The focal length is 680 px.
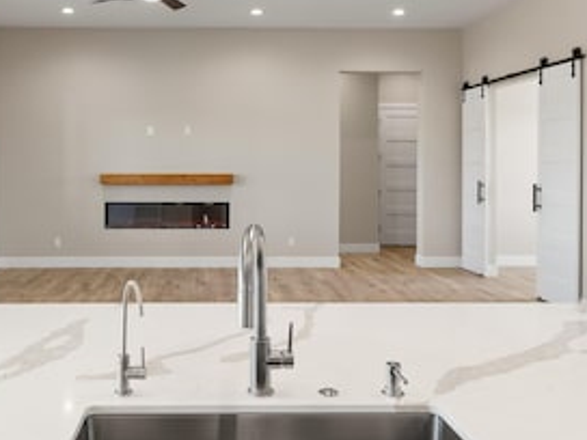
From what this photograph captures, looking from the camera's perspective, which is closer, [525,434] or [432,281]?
[525,434]

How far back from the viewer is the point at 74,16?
23.5 feet

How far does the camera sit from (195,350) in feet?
4.94

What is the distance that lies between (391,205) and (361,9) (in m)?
3.73

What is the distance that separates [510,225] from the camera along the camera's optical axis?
8945 millimetres

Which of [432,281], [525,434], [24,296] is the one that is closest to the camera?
[525,434]

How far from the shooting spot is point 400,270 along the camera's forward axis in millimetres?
8255

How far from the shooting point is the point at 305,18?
25.0ft

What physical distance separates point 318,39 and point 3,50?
3797 mm

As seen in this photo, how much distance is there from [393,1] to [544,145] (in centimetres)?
204

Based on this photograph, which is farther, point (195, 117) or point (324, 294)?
point (195, 117)

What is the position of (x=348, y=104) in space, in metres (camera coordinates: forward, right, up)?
(9.81, 0.75, 1.66)

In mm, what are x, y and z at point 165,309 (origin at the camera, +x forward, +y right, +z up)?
(1888, -363, -247)

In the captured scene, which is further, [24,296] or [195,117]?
[195,117]

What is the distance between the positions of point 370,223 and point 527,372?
8.44 meters

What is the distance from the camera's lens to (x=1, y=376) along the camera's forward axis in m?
1.28

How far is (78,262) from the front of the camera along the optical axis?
26.5ft

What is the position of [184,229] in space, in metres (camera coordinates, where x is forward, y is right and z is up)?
(8.22, -1.35, -0.11)

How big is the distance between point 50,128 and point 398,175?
198 inches

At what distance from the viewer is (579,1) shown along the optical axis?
5.81 meters

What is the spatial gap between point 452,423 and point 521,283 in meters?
6.78

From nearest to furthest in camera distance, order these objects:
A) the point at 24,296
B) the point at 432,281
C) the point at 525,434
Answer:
the point at 525,434, the point at 24,296, the point at 432,281

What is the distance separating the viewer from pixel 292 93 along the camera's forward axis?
27.0ft
